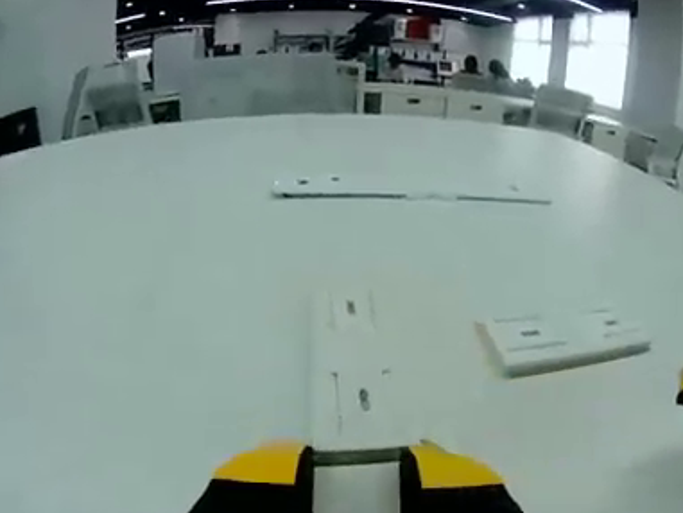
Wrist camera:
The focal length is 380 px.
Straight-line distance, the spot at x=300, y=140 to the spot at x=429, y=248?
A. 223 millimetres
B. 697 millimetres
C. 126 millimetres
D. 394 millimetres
D.

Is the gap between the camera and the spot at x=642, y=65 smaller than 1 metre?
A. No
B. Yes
A.

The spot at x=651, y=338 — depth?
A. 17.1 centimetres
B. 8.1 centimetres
A.

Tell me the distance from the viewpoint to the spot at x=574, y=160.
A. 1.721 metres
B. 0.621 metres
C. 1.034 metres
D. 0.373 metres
B.

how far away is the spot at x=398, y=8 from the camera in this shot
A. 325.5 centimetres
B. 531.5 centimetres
B.

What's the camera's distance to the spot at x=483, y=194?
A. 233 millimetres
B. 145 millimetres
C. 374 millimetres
C.

